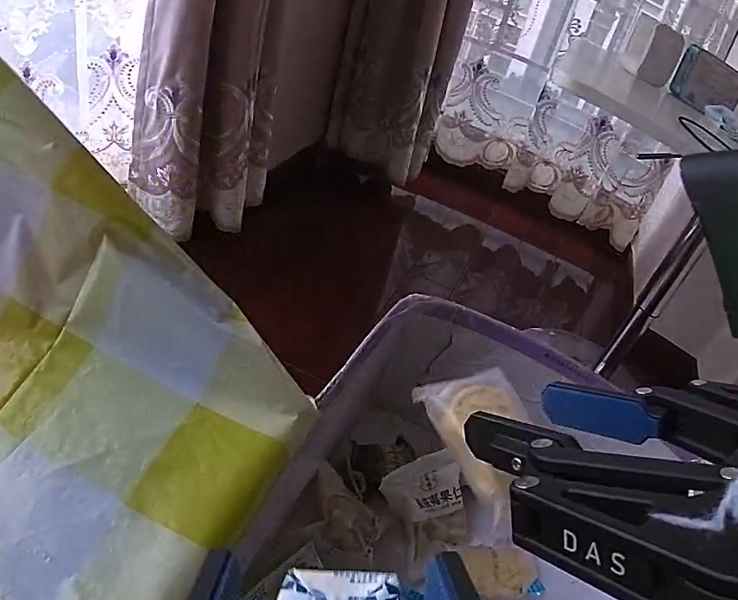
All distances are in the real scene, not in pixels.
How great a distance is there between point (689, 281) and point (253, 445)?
1378mm

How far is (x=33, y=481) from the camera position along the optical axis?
0.170 metres

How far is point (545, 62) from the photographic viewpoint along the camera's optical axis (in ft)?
4.622

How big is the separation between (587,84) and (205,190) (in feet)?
2.713

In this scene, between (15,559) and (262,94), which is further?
(262,94)

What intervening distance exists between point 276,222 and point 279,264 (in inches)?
7.94

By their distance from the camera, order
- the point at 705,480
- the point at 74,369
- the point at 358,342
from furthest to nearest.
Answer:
the point at 358,342
the point at 74,369
the point at 705,480

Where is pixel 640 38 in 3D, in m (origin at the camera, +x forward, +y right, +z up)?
(0.760, 0.464, 0.481)

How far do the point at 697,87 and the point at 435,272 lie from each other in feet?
2.977

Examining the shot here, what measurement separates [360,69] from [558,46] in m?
0.579

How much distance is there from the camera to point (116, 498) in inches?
6.89

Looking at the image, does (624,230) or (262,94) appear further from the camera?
(624,230)

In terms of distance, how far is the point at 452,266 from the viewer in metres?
1.587

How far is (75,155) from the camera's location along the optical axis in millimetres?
218

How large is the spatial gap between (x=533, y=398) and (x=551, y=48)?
1376 mm

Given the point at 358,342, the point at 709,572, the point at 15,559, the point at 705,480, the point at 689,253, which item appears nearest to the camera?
the point at 709,572

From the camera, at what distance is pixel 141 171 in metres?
1.034

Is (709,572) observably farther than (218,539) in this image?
No

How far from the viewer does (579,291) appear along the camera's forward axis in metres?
1.717

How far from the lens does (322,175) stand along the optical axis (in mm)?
1758

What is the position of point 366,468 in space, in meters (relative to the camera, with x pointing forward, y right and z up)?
(0.347, -0.001, -0.113)

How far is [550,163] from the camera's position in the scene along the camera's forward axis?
60.95 inches

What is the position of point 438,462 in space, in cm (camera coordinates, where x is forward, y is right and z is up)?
(34.6, 4.8, -10.8)
